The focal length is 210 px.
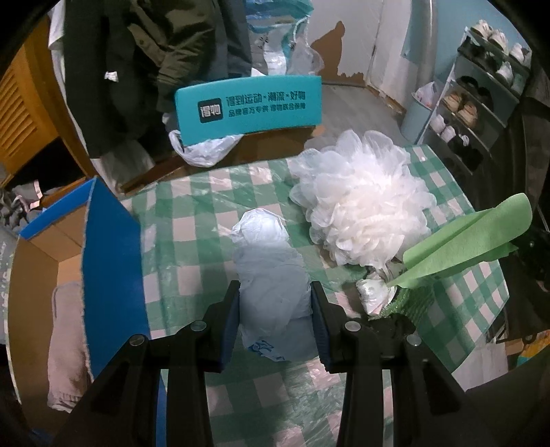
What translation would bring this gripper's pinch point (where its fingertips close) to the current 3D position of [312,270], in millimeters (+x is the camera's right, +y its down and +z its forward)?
(48, 13, 124)

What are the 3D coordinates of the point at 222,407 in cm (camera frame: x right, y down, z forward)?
(-5.3, 18.1, 15.6)

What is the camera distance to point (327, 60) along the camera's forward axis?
1.16 meters

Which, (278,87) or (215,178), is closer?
(215,178)

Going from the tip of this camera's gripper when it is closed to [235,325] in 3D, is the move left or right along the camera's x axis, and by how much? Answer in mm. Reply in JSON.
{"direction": "left", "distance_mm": 18}

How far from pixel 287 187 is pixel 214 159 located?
23.1 cm

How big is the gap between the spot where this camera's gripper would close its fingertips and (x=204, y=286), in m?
0.13

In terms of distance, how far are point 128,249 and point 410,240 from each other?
0.32 meters

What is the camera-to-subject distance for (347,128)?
1020 millimetres

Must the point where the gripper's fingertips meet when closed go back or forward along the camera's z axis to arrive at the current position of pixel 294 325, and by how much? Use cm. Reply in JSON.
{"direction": "back", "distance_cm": 3.2}

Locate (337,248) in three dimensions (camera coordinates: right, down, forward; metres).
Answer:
(0.069, 0.018, 0.221)

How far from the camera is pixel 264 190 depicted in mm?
298

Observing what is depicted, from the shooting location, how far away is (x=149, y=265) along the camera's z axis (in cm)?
23.0

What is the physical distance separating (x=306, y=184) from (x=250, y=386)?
0.772 feet

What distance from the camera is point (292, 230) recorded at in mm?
278

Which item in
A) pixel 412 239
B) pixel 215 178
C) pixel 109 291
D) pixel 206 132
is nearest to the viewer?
pixel 109 291

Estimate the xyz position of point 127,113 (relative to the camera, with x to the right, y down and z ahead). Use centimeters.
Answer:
(-36.1, -29.0, 36.3)

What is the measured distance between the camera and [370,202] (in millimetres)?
181

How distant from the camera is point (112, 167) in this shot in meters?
0.53

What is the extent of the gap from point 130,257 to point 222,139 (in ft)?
1.09

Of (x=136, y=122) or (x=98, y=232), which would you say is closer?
(x=98, y=232)

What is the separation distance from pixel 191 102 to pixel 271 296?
435mm

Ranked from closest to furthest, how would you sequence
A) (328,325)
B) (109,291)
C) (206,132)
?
(328,325), (109,291), (206,132)

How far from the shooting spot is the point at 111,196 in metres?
0.19

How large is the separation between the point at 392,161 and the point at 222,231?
0.22 metres

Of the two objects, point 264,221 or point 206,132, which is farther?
point 206,132

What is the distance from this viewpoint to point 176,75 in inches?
12.00
